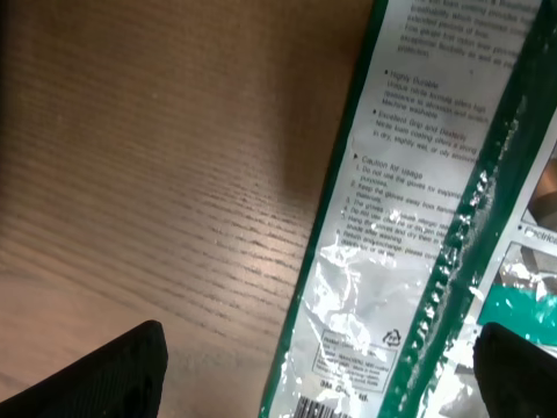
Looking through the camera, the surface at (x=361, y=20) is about 0.142 m away.
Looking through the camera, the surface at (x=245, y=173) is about 0.167 m away.
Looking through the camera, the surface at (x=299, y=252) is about 0.170 m away.
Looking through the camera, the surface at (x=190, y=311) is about 0.188 m away.
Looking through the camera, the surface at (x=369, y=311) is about 0.160 m away.
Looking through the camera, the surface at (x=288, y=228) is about 0.168 m away.
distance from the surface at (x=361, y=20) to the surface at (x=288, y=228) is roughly 0.090 m
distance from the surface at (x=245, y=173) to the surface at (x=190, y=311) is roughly 0.074 m
